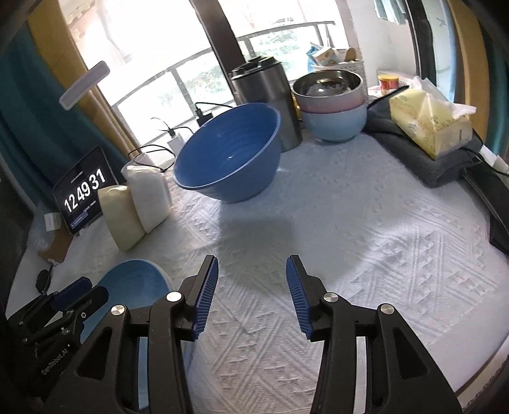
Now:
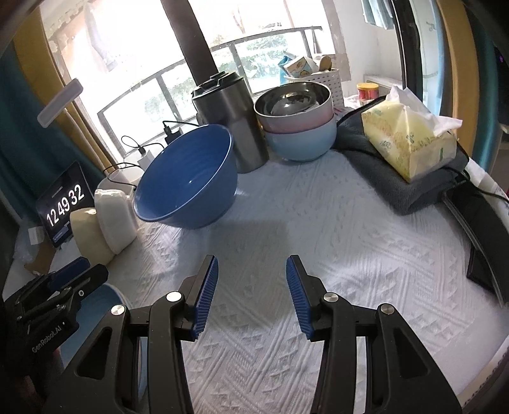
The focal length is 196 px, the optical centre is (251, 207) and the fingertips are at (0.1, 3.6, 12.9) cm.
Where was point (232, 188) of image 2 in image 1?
[278, 162]
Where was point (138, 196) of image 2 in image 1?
[177, 168]
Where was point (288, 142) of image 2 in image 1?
[324, 122]
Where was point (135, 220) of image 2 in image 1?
[169, 198]
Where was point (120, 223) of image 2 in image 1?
[153, 200]
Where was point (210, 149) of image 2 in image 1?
[253, 126]
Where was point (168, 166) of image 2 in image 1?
[208, 142]
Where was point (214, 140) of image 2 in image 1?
[258, 117]
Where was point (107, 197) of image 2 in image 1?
[141, 173]
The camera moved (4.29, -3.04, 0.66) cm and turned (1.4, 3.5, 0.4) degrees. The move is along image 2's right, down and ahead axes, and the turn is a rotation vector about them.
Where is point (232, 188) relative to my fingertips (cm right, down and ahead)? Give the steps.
Match in image 1: (278, 162)
Lens distortion: small
With the camera's turn undone = (278, 162) rotated by (-1.4, -3.5, -0.4) degrees = (265, 167)
Shift in x = 265 - 232 = 33 px
Pixels from centre = 265 - 251 = 14 px
Depth = (focal length * move right - pixels from centre * move ahead) / shift = (196 * 4.29 - 14 * 0.66) / 33 = (840.84 - 9.24) / 33 = 831.6 / 33 = 25.2 cm
Right of the camera = (x - centre x) * depth / focal length = (232 - 251) * 25.2 / 196 = -2.4 cm
Down from the camera = (y - centre y) * depth / focal length = (188 - 207) * 25.2 / 196 = -2.4 cm
From the fingertips = (right, down, depth) - fingertips = (-2.4, -2.4, 25.2) - (0.1, 3.6, 12.9) = (-2.5, -6.0, 12.3) cm
Is that point where the fingertips would close? no
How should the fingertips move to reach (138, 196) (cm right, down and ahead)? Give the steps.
Match in image 1: (177, 168)
Lens distortion: too large to triangulate
Estimated depth ~ 25.4 cm
Right of the camera ~ -16.7 cm
Down from the camera ~ -1.7 cm
From the fingertips = (right, down, depth) - fingertips = (-16.7, -1.7, 25.4) - (0.1, 3.6, 12.9) = (-16.8, -5.3, 12.5) cm
Is that point where the fingertips would close? no
